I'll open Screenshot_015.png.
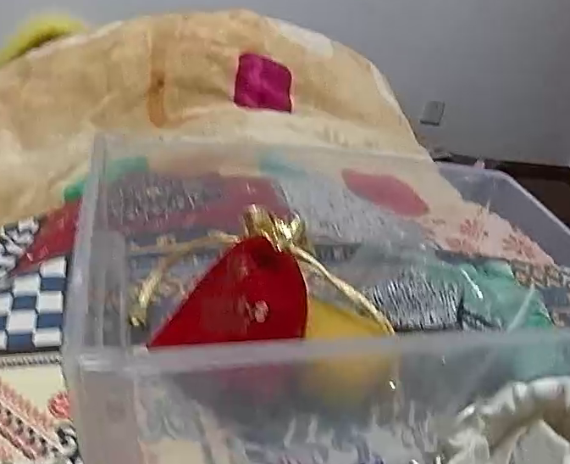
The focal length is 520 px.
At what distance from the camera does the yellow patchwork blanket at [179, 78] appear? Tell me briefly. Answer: 66.6 cm from the camera.
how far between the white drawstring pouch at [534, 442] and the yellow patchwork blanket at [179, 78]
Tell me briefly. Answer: Looks like 62.6 cm.
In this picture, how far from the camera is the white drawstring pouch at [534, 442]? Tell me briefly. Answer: Around 15.3 cm.
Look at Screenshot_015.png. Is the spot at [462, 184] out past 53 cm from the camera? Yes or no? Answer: no
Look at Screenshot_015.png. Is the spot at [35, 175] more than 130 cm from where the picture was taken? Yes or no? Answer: no
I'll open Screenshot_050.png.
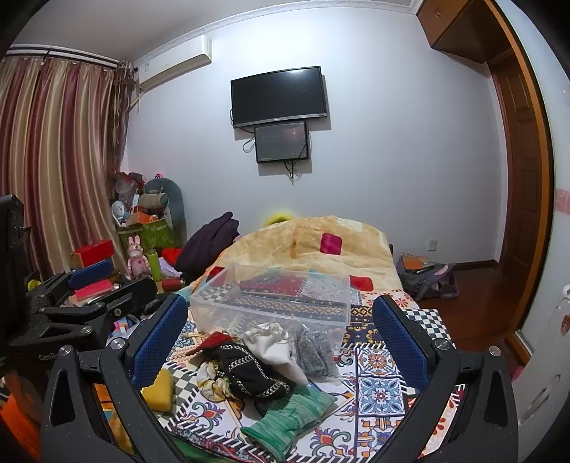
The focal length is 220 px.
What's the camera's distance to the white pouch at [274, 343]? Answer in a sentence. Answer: Its depth is about 24.8 cm.
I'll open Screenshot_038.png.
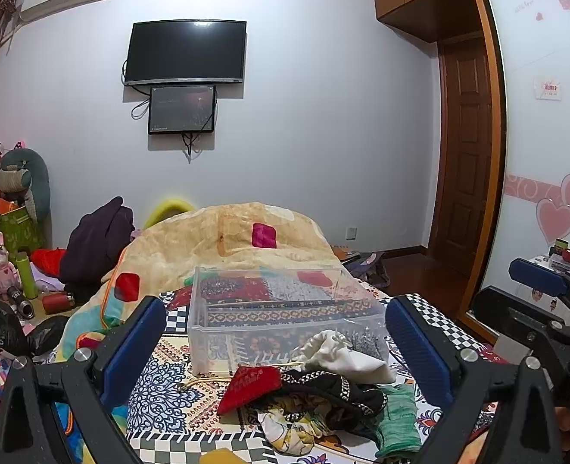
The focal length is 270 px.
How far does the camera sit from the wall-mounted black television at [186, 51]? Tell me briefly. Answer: Roughly 123.0 cm from the viewpoint.
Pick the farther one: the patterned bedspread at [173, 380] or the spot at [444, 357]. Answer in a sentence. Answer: The patterned bedspread at [173, 380] is the farther one.
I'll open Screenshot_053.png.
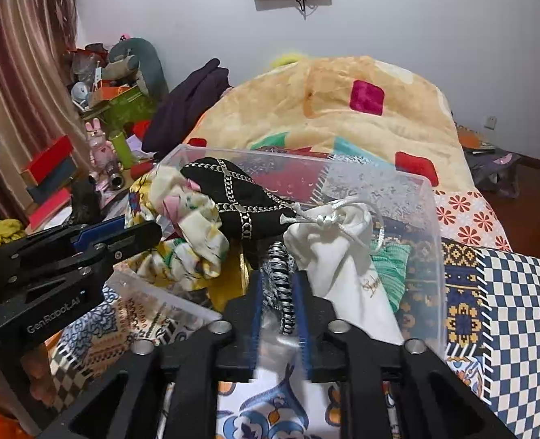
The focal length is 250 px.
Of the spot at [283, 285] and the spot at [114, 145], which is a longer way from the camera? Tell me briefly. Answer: Farther: the spot at [114, 145]
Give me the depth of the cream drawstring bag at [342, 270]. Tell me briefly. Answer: Close to 11.9 cm.
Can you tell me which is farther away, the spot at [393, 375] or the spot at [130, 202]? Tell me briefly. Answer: the spot at [130, 202]
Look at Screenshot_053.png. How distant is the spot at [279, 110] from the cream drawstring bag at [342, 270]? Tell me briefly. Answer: approx 56.6 cm
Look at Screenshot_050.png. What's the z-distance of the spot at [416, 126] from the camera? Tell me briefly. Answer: Close to 132.1 cm.
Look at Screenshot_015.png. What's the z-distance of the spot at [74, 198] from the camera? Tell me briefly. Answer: 52.7 cm.
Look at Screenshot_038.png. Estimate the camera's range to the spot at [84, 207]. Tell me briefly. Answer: Close to 135.5 cm.
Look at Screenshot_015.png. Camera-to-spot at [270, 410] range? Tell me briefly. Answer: Looks like 15.8 cm.
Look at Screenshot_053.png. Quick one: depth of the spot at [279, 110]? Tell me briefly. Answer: Close to 59.6 cm.
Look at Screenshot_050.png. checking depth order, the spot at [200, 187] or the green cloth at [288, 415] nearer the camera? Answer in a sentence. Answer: The nearer one is the green cloth at [288, 415].
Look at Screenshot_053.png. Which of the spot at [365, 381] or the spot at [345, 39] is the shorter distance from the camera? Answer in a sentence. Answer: The spot at [365, 381] is nearer.
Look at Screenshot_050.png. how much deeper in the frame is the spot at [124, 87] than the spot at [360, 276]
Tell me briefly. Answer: Just about 82.6 cm.
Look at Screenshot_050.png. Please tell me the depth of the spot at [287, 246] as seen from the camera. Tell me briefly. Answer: Roughly 88.5 cm from the viewpoint.
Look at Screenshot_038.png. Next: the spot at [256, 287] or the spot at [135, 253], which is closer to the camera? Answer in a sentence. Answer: The spot at [256, 287] is closer to the camera.
